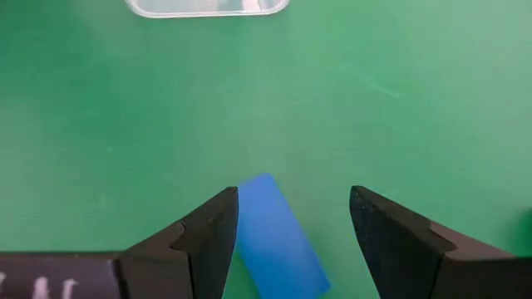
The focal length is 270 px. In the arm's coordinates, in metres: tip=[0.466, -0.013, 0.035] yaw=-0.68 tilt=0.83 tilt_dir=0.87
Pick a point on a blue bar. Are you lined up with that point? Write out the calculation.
Blue bar: pixel (278, 237)
Spot straight below the gripper: (287, 210)
Gap right in the image ≈ -0.005 m
Gap up in the image ≈ -0.013 m
Image right, in the arm's axes = (cos(yaw), sin(yaw)) = (cos(-0.68), sin(-0.68)) = (0.778, -0.629)
Image up, in the arm's axes = (-sin(yaw), cos(yaw)) = (0.629, 0.778)
Move = gap right * image right + gap up * image up = -0.005 * (0.778, -0.629) + (-0.013) * (0.629, 0.778) = (-0.012, -0.007) m
New position = tip + move = (0.466, -0.013) + (-0.012, -0.007) = (0.454, -0.020) m
Length of the move = sqrt((-0.012)^2 + (-0.007)^2) = 0.014 m
Lined up (within 0.02 m)? 0.014 < 0.02, so yes
